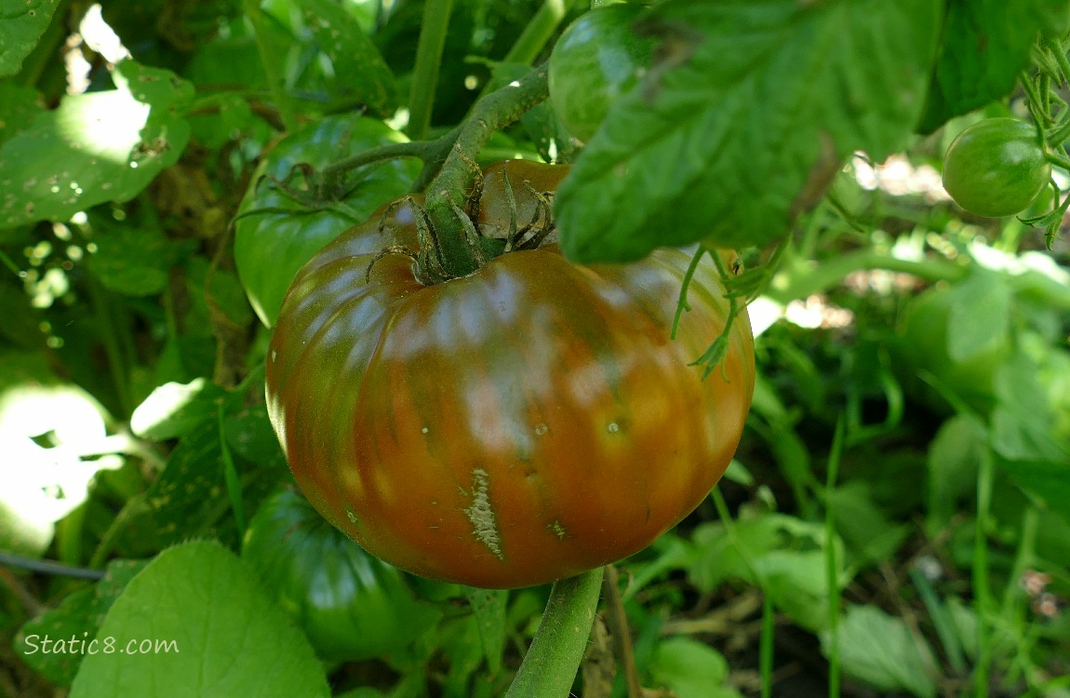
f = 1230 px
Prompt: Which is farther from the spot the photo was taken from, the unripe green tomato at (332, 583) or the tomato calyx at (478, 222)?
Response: unripe green tomato

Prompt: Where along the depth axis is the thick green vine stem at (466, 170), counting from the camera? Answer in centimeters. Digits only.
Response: 26.0

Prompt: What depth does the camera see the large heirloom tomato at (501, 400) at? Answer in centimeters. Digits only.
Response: 23.2

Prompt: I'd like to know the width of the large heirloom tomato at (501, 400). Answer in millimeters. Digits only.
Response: 94

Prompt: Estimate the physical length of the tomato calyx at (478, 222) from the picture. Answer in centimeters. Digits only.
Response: 4.7

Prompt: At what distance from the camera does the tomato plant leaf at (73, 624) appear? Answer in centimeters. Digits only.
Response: 36.6

